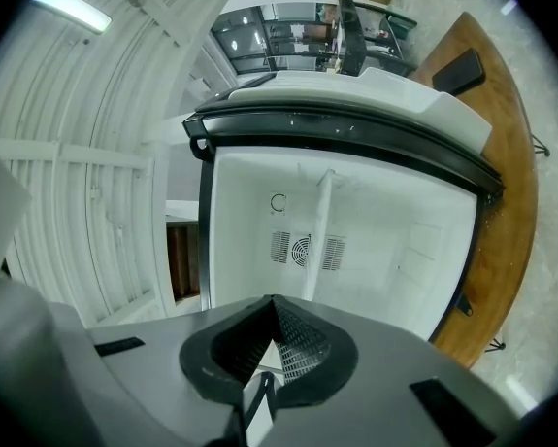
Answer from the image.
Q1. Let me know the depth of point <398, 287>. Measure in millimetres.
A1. 294 millimetres

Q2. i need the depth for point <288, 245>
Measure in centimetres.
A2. 37.9 centimetres

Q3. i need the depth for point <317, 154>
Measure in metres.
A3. 0.154 metres

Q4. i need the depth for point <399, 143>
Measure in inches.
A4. 4.3 inches

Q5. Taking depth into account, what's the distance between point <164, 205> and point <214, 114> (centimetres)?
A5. 175.8 centimetres

